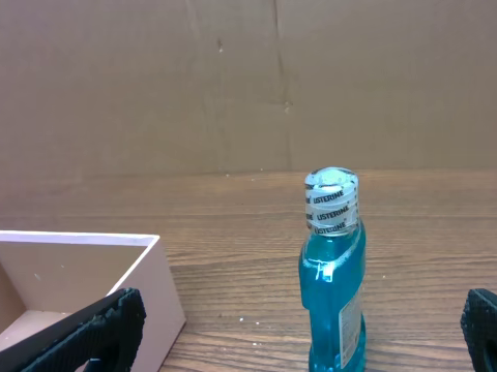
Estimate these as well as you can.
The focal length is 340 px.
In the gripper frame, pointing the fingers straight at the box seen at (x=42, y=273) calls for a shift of 25.5 cm left and 14.6 cm down.
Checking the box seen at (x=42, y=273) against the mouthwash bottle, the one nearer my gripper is the mouthwash bottle.
